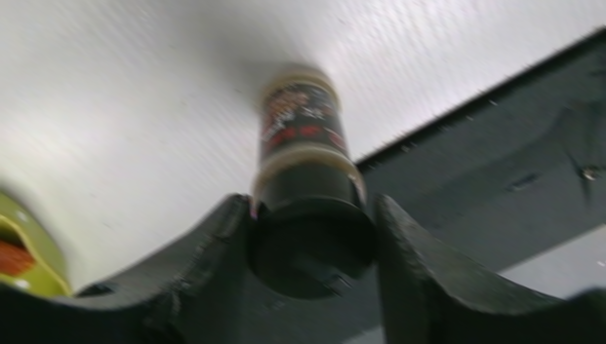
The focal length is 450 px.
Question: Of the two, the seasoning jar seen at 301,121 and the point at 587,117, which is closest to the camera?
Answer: The seasoning jar seen at 301,121.

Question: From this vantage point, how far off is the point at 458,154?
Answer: About 25.1 cm.

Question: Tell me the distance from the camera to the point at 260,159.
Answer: About 16.3 cm.

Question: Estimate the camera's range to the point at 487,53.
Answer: About 21.5 cm.

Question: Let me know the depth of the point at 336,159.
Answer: About 14.6 cm.

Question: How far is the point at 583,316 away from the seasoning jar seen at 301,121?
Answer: About 13.7 cm.

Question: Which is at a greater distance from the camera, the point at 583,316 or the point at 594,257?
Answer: The point at 594,257.

